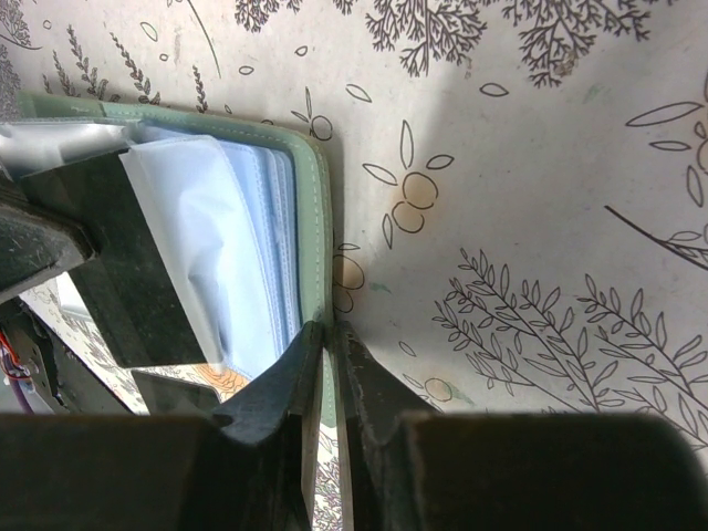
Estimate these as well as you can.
What is the depth value of point <236, 415> (cm)? Number only.
7.5
Compute the depth difference, point <116, 115> minus point <202, 158>. Give it in cm. Number only.
3.1
What's the depth to point <651, 40> (cm)? Number only.
8.1
Quick one: point <239, 273> or point <167, 354>, which is farther out from the camera?
point <167, 354>
What's the camera depth reading for point <273, 305> (cm)? Number only.
15.3
I want to know how far point <116, 115> is from point <202, 158>. Give it in cm. Number only.
5.9
How much distance lies between point <651, 40> and point <273, 305>, point to point (cm)? Number only.
11.5
